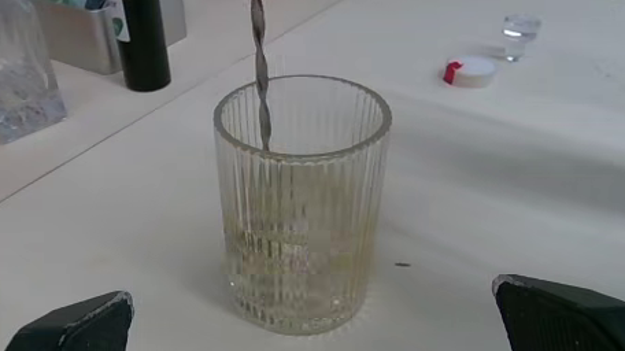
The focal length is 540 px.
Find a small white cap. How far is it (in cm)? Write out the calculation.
Pixel: (466, 70)
Edge pixels: (446, 71), (495, 71)
Span in pixels = 495 - 446 = 49 px
Actual span ≈ 3.7 cm
Depth = focal length · actual span / span in pixels = 540 · 3.7 / 49 = 40.8 cm
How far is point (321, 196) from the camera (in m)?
0.199
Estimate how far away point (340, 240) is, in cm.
21.8
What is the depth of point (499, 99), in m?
0.404
